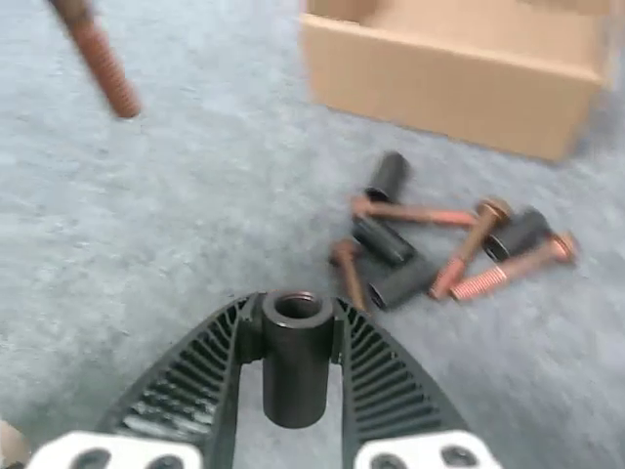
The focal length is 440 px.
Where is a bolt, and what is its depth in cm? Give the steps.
Location: (559, 248)
Edge pixels: (451, 288), (576, 243)
Size in the image = √((576 - 451)² + (288 - 243)²) = 133 px
True size ≈ 7.4 cm
Distance = focal length · true size / size in the image = 440 · 7.4 / 133 = 24.5 cm
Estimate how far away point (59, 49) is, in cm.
41.8
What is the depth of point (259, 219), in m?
0.29
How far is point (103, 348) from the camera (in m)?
0.25
